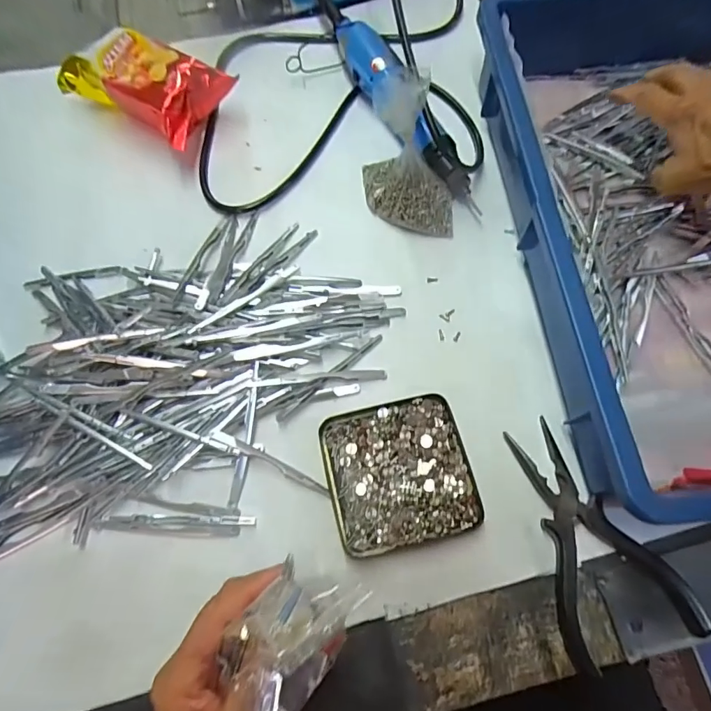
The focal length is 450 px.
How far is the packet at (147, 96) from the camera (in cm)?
41.0
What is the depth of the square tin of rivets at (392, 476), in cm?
31.7
